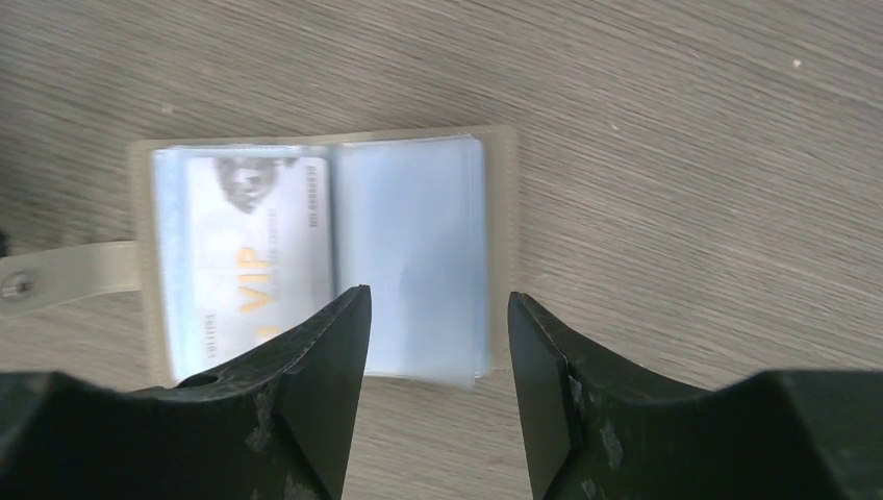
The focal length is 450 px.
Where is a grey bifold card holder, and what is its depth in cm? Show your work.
Pixel: (283, 219)
Opposite edges: (14, 256), (515, 256)
Apparent span = 515 - 14 = 501 px
Actual span: about 20.1 cm
Distance from the camera = focal length * actual span / apparent span = 450 * 20.1 / 501 = 18.1 cm
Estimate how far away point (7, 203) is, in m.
0.18
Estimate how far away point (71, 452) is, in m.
0.04
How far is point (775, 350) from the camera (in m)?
0.22
